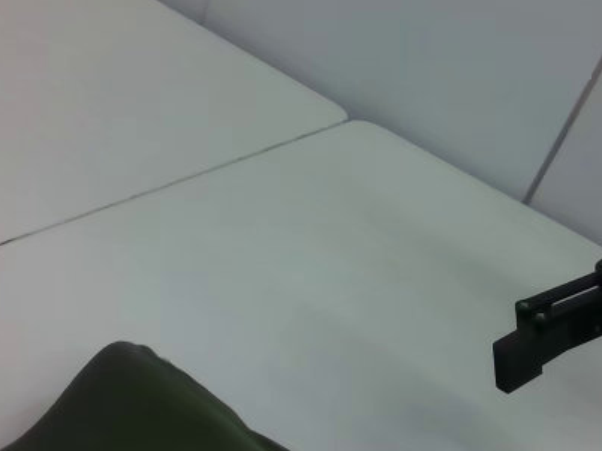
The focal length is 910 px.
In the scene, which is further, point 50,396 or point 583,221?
point 583,221

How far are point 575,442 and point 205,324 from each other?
220 millimetres

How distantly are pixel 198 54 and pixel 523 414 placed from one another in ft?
1.56

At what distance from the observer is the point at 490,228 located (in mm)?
746

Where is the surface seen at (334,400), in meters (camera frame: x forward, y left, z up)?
(0.470, -0.017, -0.091)

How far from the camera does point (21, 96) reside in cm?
64.6

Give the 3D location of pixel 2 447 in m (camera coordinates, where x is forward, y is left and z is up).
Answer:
(0.365, 0.120, -0.089)

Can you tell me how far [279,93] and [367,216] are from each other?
20.8 cm

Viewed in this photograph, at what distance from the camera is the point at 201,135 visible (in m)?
0.70

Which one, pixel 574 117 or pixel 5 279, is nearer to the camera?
pixel 5 279

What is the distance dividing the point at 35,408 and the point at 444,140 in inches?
21.59

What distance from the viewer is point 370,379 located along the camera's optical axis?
0.50m

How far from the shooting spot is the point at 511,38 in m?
0.79

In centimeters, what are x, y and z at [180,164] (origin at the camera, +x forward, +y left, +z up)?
(64.5, 8.5, 4.3)

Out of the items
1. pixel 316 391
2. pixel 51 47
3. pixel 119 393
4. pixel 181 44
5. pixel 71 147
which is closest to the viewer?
pixel 119 393

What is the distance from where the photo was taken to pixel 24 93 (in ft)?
2.13

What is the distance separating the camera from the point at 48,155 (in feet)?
1.93

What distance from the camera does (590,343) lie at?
2.070ft

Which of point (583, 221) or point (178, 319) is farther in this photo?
point (583, 221)

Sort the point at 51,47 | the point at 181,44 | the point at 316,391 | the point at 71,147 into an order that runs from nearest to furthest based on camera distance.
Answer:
the point at 316,391 → the point at 71,147 → the point at 51,47 → the point at 181,44

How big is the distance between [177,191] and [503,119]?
0.35 metres

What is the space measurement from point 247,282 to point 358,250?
115 millimetres

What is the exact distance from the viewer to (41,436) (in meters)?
0.37
